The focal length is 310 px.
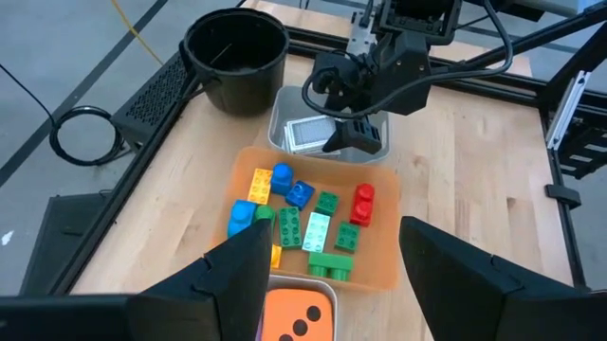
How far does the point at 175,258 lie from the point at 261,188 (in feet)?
0.538

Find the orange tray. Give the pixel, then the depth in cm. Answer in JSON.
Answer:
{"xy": [384, 275], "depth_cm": 46.2}

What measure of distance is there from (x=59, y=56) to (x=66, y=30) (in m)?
0.259

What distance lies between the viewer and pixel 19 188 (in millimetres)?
1389

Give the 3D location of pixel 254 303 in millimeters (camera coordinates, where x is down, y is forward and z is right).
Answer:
(36, 84, -14)

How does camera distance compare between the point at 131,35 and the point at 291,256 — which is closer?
the point at 291,256

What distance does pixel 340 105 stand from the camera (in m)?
0.447

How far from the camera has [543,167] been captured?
0.587 meters

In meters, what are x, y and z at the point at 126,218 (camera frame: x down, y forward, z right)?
(0.070, 0.483, -0.283)

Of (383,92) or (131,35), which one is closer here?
(383,92)

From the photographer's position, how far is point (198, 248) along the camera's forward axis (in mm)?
466

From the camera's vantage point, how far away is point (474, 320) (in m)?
0.065

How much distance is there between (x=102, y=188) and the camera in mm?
1410

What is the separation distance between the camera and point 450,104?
0.658 m

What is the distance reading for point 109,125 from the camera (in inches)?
61.04

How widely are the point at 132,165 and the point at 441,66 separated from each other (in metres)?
0.656

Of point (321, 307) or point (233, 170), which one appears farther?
point (233, 170)

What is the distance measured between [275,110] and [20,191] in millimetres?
1521
